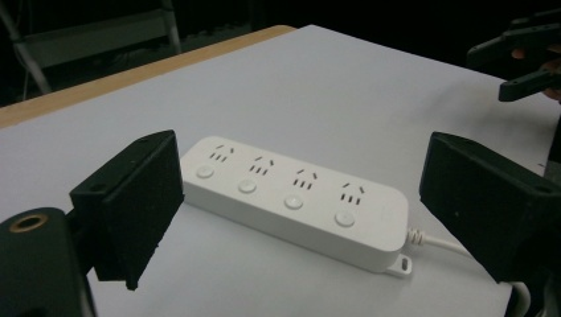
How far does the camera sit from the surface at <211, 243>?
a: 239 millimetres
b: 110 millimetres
a
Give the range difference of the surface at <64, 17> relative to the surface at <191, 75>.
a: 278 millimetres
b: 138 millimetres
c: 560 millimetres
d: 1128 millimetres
d
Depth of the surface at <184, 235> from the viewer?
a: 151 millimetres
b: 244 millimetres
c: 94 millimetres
b
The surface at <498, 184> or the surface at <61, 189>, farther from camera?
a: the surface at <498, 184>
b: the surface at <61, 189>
b
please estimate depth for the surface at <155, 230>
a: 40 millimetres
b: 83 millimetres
b
